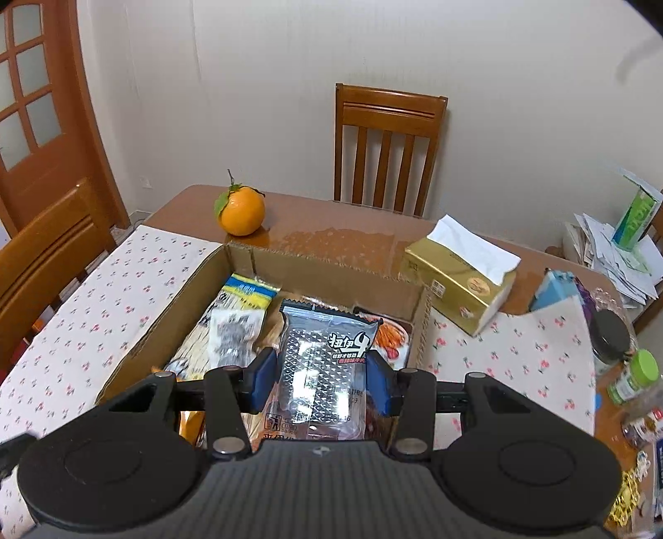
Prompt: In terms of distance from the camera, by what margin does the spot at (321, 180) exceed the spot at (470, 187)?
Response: About 8.8in.

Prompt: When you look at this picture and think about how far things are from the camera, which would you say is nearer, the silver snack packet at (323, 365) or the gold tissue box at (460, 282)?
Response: The silver snack packet.

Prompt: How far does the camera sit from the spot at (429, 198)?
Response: About 44.9in.

